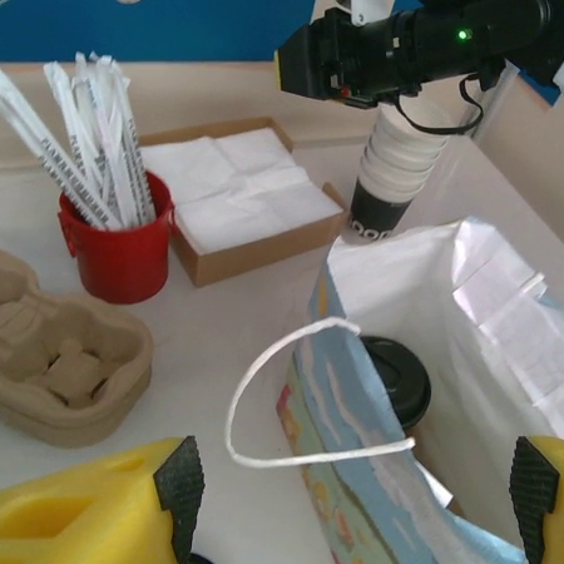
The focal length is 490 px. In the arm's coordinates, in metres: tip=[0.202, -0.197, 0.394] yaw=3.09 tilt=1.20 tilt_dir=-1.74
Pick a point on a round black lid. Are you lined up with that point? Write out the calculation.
Round black lid: pixel (402, 376)
Where the gripper would land if lowered straight down: below the image
Error right in the image: about 0.113 m
Error up in the image: about 0.174 m
Image right, in the arm's axes = (cos(yaw), sin(yaw)) = (cos(3.09), sin(3.09)) = (-0.999, 0.052)
Image up, in the arm's axes = (-sin(yaw), cos(yaw)) = (-0.052, -0.999)
Move = error right * image right + error up * image up = 0.113 * (-0.999, 0.052) + 0.174 * (-0.052, -0.999) = (-0.122, -0.168) m
New position = tip + move = (0.202, -0.197) + (-0.122, -0.168) = (0.080, -0.365) m
Distance to move = sqrt((-0.122)^2 + (-0.168)^2) = 0.208 m
Lined up (within 0.02 m)? 0.208 >= 0.02, so no
